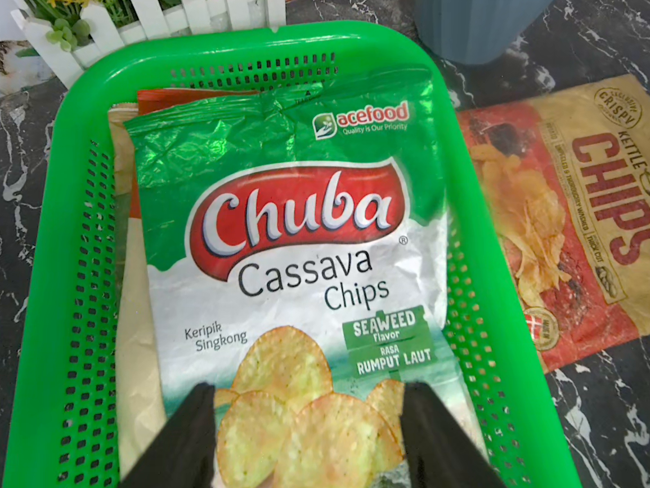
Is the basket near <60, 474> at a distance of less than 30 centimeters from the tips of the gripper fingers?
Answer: yes
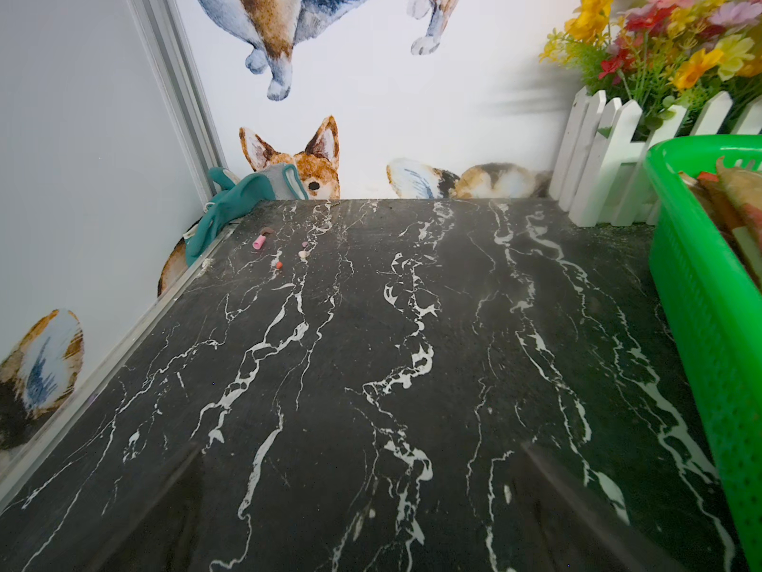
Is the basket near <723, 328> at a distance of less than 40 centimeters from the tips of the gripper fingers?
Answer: yes
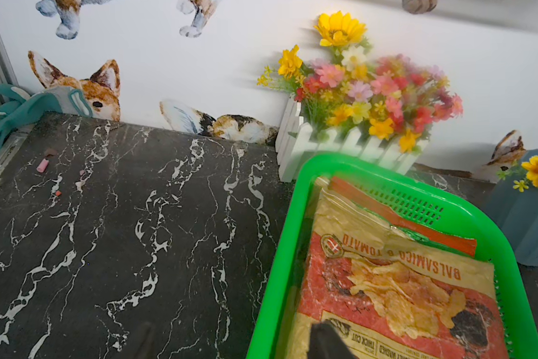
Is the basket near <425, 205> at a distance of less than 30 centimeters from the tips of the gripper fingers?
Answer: no
